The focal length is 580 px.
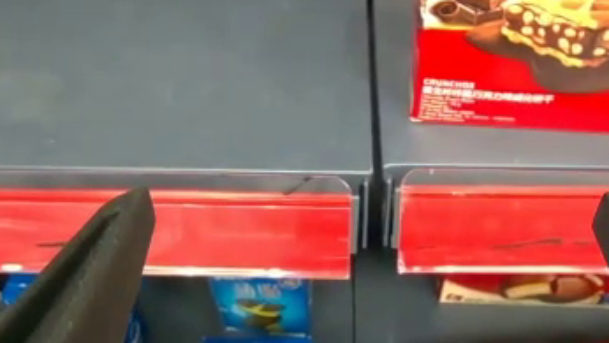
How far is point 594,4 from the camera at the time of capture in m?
0.207

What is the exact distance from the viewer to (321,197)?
240mm

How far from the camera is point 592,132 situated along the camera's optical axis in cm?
24.9

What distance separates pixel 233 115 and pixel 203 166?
0.108 feet

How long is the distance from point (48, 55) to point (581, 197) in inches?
10.51

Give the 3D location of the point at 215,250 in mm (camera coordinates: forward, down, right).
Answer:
(251, 35, -39)

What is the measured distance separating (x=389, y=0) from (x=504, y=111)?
112 mm

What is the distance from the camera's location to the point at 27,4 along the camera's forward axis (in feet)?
1.115

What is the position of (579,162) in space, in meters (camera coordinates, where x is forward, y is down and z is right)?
(0.238, -0.004, 0.117)

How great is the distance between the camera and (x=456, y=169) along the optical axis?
9.41 inches

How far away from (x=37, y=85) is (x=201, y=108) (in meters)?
0.084

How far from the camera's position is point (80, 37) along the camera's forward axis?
12.45 inches

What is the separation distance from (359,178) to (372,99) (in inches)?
1.95

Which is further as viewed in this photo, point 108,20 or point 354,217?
point 108,20

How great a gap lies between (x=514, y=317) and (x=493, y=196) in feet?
1.477

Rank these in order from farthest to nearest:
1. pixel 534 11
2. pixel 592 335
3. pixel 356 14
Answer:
1. pixel 592 335
2. pixel 356 14
3. pixel 534 11

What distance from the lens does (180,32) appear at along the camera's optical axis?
0.315m

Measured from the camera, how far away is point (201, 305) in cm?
65.5

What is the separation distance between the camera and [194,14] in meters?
0.326

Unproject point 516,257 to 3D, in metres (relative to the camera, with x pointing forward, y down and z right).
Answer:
(0.242, 0.038, 0.093)

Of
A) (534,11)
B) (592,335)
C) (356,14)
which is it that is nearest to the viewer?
(534,11)

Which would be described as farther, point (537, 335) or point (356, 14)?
point (537, 335)

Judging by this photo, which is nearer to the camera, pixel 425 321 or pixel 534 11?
pixel 534 11
